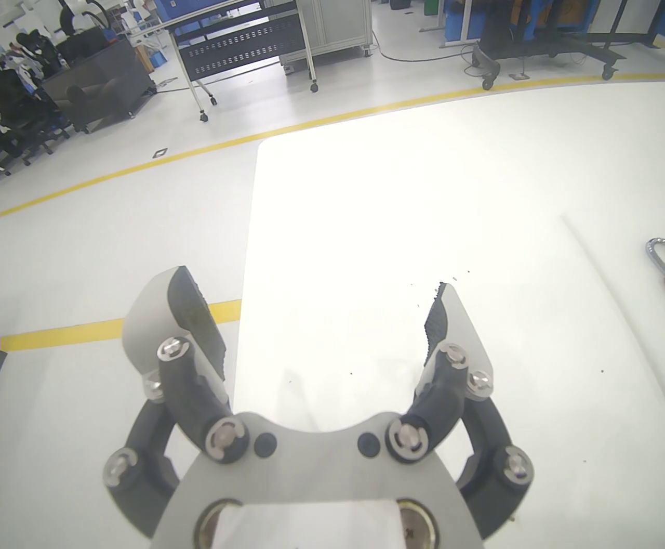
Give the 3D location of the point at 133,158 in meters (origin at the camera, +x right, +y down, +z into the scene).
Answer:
(-1.783, -1.096, 2.241)

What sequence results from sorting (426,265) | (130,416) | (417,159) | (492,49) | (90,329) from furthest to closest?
1. (492,49)
2. (90,329)
3. (130,416)
4. (417,159)
5. (426,265)

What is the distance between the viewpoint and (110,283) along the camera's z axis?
1.382 meters

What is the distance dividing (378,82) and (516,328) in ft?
8.498

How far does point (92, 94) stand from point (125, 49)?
2.664ft

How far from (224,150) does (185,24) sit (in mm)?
1002

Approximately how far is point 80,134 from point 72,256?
290.3 centimetres

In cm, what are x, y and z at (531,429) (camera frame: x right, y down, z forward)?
(15.5, 11.5, 17.3)

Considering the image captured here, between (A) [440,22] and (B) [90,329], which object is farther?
(A) [440,22]

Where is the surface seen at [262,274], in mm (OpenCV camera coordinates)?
(-70, -1, 289)

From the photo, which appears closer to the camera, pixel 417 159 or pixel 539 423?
pixel 539 423

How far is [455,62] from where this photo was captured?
212.0 cm

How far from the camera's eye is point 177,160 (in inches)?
79.53

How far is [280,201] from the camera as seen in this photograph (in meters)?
0.352

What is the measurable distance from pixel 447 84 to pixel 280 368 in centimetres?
254.0

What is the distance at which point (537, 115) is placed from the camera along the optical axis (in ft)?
1.211

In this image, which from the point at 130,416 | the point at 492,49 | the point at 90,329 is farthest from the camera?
the point at 492,49

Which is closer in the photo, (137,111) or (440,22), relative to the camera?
(440,22)

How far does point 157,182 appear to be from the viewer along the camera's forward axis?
6.194ft

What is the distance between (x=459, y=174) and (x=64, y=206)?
3.015 m

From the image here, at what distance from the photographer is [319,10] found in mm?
2225

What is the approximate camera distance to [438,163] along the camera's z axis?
1.124ft

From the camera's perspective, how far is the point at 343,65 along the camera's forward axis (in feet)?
8.283
